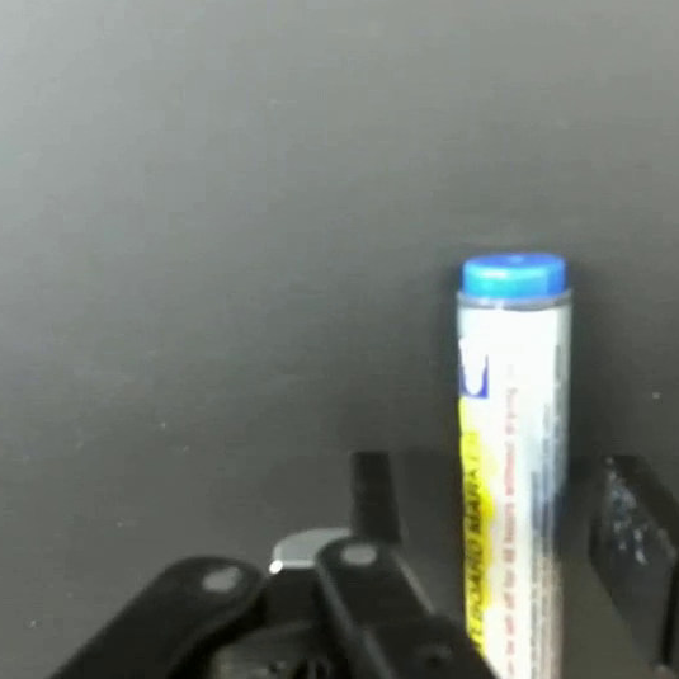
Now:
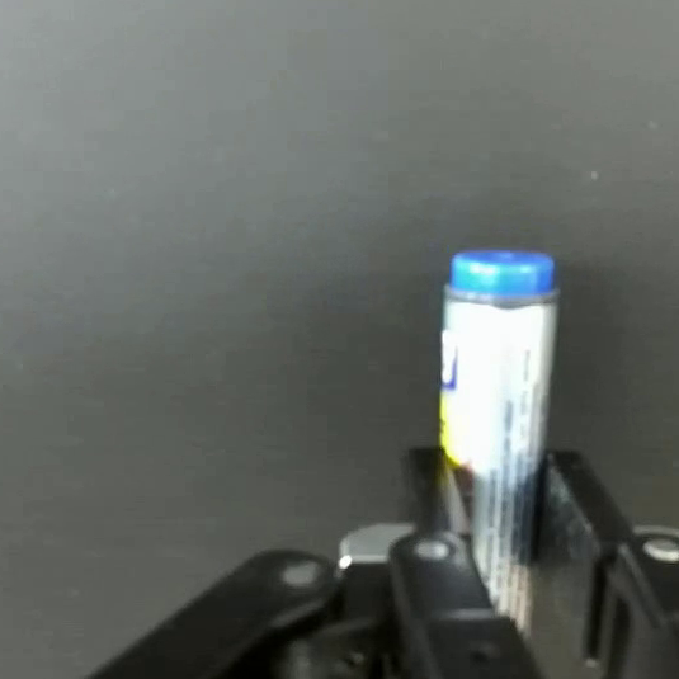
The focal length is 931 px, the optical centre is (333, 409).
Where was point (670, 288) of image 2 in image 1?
out of view
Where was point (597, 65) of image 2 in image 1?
[654, 292]
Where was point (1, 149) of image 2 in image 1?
[52, 389]
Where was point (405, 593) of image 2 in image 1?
on the gripper
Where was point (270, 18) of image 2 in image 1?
[321, 258]
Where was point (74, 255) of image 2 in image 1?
[124, 488]
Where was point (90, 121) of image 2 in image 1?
[141, 360]
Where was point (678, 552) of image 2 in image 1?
on the gripper
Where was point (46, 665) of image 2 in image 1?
out of view
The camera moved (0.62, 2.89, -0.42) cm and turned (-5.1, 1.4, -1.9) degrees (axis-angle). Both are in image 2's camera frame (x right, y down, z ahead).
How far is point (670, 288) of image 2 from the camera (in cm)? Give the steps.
Match in image 1: out of view, so can't triangulate
Depth ≈ 18.6 cm
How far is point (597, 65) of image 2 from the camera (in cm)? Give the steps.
Match in image 1: (654, 292)
Lens distortion: small
Without the rotation = (654, 292) rotated by (5.1, -1.4, 1.9) degrees = (638, 218)
Parallax in y = 218 - 65 = 153 px
Pixels from centre = 218 - 409 = -191 px
Depth = (focal length · move down - pixels from centre · move ahead) / parallax = (931 · 2.89 - (-191) · (-0.42)) / 153 = (2690.59 - 80.22) / 153 = 2610.37 / 153 = 17.1 cm
